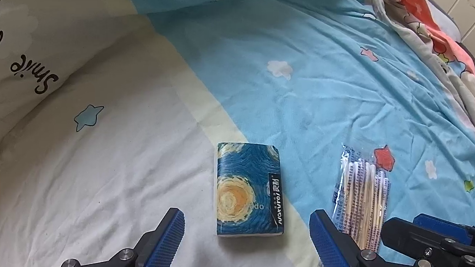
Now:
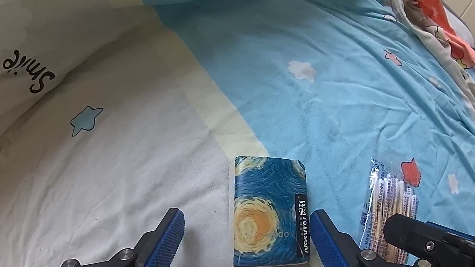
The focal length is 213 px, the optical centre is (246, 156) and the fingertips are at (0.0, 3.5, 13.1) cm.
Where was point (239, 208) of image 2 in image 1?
[221, 184]
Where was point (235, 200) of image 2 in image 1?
[218, 178]
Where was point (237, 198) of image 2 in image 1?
[219, 177]
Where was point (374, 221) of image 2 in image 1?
[344, 199]
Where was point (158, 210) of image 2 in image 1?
[153, 192]
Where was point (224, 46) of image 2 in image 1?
[210, 49]
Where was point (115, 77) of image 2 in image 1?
[114, 78]
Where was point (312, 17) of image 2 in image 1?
[292, 19]
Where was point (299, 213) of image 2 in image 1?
[272, 189]
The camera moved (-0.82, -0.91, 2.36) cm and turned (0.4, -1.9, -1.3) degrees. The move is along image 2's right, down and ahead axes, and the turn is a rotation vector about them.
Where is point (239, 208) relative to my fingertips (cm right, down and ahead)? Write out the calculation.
Match in image 1: (221, 184)
Lens distortion: small
Corrected for the turn = (221, 184) rotated by (-0.4, 1.9, 1.3) degrees = (227, 185)
Shift in y = 185 − 208 = -23 px
Pixels from centre = 185 − 156 = 29 px
Depth = (focal length × move down − pixels from centre × move ahead) / shift = (213 × (-0.91) − 29 × 2.36) / (-23) = (-193.83 − 68.44) / (-23) = -262.27 / (-23) = 11.4 cm
Right of the camera = (x − centre x) × depth / focal length = (239 − 246) × 11.4 / 213 = -0.4 cm
Down from the camera = (y − centre y) × depth / focal length = (208 − 156) × 11.4 / 213 = 2.8 cm
From the fingertips = (right, down, depth) − fingertips = (-0.4, 2.8, 11.4) − (0.0, 3.5, 13.1) = (-0.4, -0.7, -1.7) cm
Would the fingertips close on that exact spot? maybe
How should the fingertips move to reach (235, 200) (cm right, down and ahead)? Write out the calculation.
Match in image 1: (218, 178)
Lens distortion: small
Corrected for the turn = (218, 178) rotated by (-0.4, 1.9, 1.3) degrees = (225, 179)
Shift in y = 179 − 200 = -21 px
Pixels from centre = 179 − 156 = 23 px
Depth = (focal length × move down − pixels from centre × move ahead) / shift = (213 × (-0.91) − 23 × 2.36) / (-21) = (-193.83 − 54.28) / (-21) = -248.11 / (-21) = 11.8 cm
Right of the camera = (x − centre x) × depth / focal length = (235 − 246) × 11.8 / 213 = -0.6 cm
Down from the camera = (y − centre y) × depth / focal length = (200 − 156) × 11.8 / 213 = 2.4 cm
From the fingertips = (right, down, depth) − fingertips = (-0.6, 2.4, 11.8) − (0.0, 3.5, 13.1) = (-0.6, -1.1, -1.3) cm
Would the fingertips close on that exact spot? maybe
